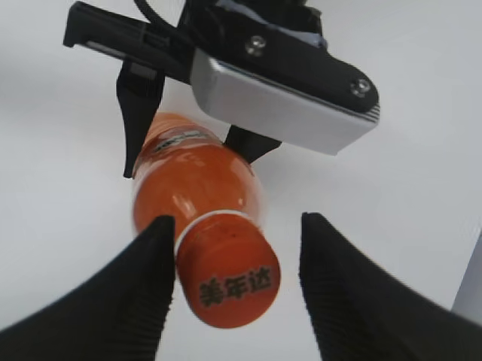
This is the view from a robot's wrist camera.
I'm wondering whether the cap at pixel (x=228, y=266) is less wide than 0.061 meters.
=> yes
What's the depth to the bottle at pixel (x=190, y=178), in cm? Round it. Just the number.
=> 15
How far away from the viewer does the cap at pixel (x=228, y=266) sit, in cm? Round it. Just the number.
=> 10
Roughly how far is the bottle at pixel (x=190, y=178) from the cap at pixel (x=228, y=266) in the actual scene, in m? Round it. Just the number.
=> 0.05
